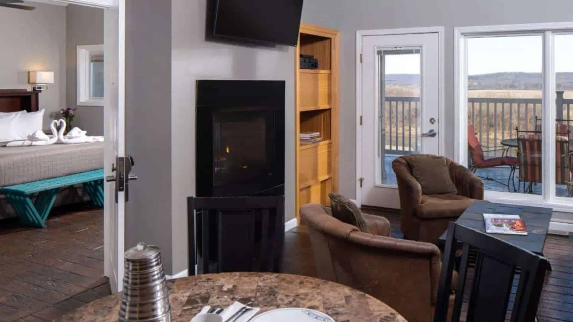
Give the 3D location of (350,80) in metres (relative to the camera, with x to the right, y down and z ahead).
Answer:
(0.71, -0.89, 6.13)

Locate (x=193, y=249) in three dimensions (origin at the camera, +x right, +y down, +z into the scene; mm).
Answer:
(-365, 350, 2176)

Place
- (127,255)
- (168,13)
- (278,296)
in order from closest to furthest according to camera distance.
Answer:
(127,255) → (278,296) → (168,13)

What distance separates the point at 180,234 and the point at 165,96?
930 millimetres

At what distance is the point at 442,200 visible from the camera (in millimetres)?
4680

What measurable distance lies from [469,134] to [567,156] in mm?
931

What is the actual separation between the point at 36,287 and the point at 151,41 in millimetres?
1843

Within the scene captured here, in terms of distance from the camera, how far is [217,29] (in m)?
3.93

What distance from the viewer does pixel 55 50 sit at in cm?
904

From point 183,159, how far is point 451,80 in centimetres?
314

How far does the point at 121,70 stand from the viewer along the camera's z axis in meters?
2.99

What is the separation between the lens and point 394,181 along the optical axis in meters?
6.13

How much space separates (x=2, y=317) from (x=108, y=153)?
1154mm

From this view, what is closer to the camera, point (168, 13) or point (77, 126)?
point (168, 13)

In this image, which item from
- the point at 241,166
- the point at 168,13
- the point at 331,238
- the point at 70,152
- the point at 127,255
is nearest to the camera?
the point at 127,255

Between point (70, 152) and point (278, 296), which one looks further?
point (70, 152)

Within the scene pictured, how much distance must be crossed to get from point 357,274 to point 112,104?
5.38 ft

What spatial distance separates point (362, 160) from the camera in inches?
243

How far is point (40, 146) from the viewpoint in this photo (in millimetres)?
5977

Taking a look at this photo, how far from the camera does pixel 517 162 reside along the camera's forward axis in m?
5.53

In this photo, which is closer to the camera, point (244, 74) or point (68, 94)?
point (244, 74)

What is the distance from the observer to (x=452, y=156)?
573cm

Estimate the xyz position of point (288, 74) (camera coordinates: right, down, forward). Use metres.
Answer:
(0.02, -0.80, 5.16)
